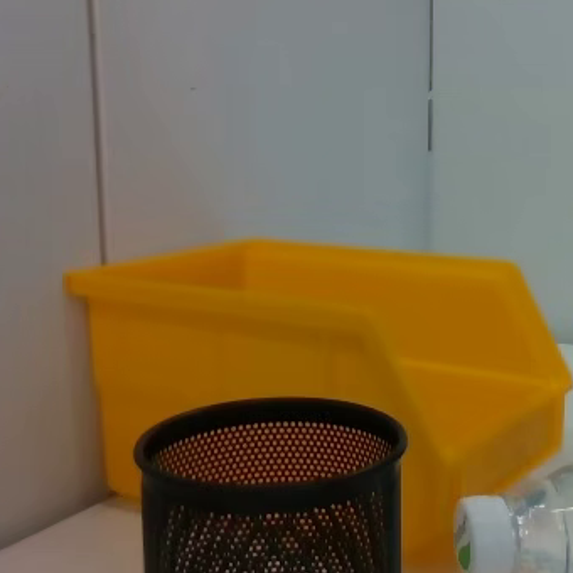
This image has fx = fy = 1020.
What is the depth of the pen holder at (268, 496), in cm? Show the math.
Actual span ≈ 7.5 cm
Edge pixels: (144, 539), (398, 539)
Apparent span = 398 − 144 = 254 px
Depth = focal length × actual span ÷ apparent span = 1020 × 7.5 ÷ 254 = 30.1 cm
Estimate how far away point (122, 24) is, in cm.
53.7
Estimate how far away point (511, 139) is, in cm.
87.0
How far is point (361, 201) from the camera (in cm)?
79.2
